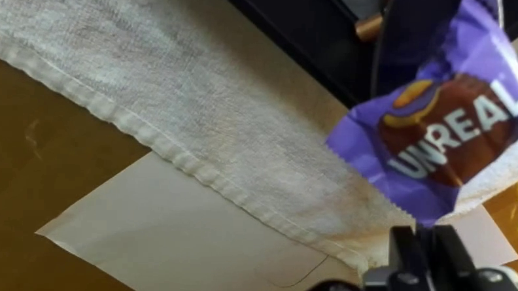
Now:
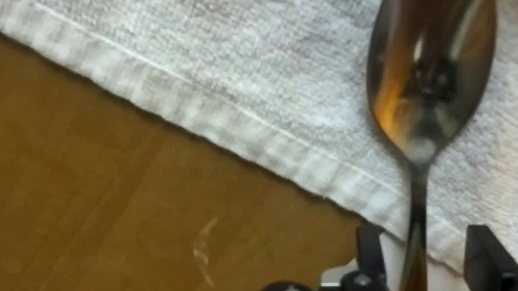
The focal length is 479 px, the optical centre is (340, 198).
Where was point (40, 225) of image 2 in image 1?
out of view
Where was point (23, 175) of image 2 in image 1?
out of view
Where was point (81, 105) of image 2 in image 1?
out of view
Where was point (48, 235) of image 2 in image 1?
out of view
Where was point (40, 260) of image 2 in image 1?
out of view
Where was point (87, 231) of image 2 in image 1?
out of view
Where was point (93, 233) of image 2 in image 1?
out of view
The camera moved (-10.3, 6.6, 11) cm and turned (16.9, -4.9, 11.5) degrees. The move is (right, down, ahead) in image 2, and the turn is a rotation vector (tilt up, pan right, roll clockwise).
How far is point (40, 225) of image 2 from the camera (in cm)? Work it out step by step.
Same point in image 1: out of view, so can't triangulate
Estimated depth: about 18.5 cm
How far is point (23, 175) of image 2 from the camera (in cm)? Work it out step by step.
Same point in image 1: out of view, so can't triangulate
Estimated depth: about 17.5 cm
